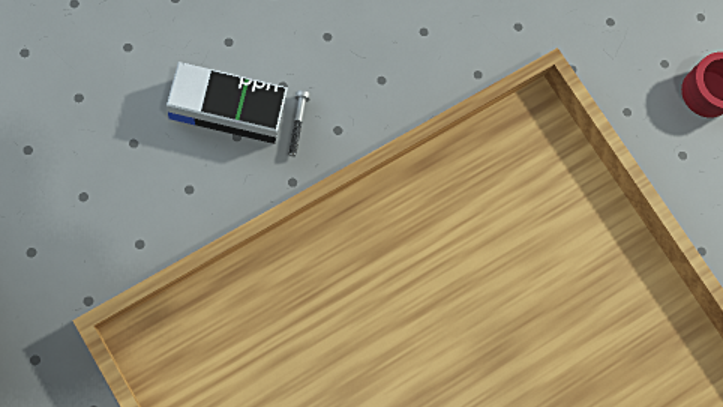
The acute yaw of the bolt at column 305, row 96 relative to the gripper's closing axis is 80 deg.
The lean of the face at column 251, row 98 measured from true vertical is 90 deg.
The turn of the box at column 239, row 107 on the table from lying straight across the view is 11 deg.
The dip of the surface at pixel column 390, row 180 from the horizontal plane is 0 deg.
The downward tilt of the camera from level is 72 deg.
